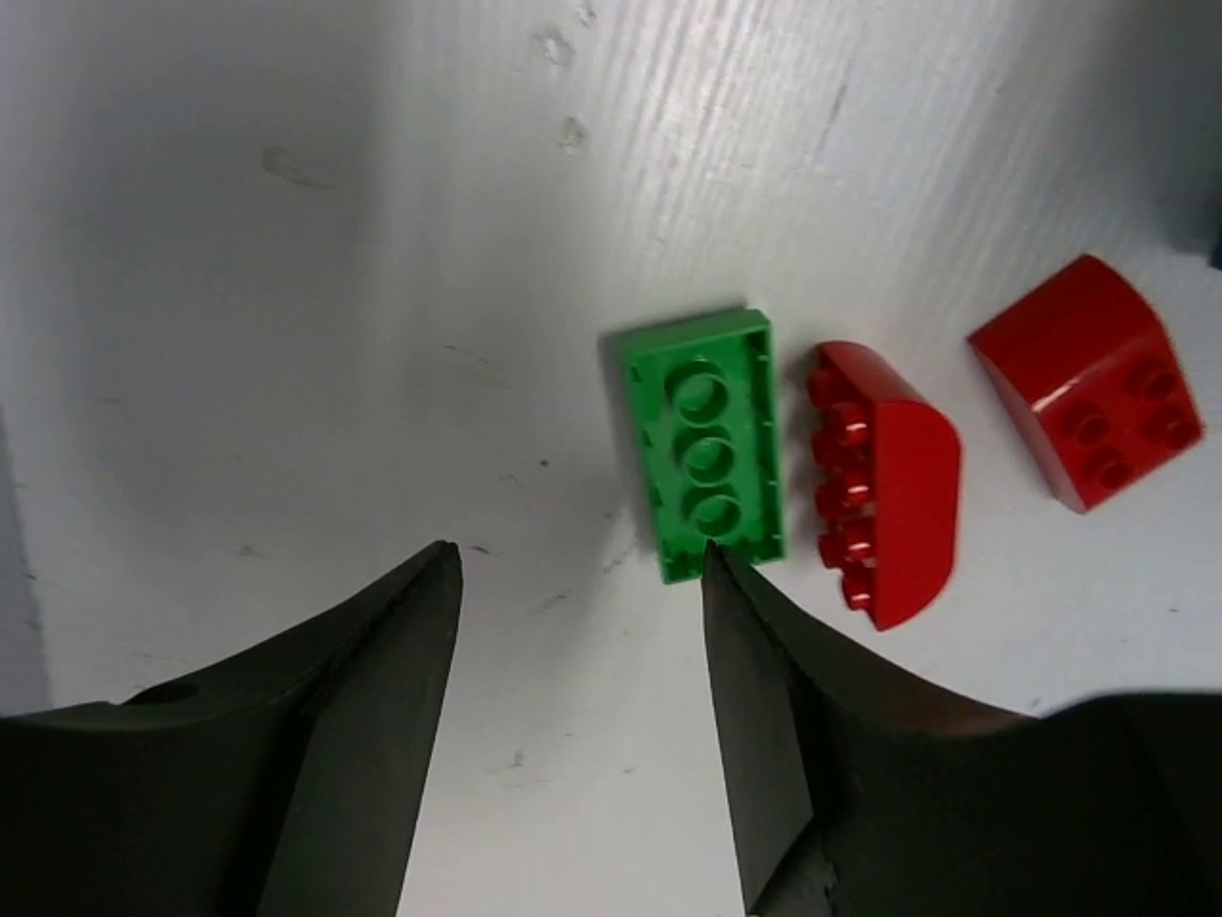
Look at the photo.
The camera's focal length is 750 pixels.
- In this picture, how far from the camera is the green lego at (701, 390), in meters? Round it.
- 0.17 m
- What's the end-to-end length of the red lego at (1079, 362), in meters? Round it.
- 0.05 m
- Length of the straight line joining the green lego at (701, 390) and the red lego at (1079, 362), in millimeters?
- 84 mm
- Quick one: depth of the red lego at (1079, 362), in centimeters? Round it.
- 16 cm
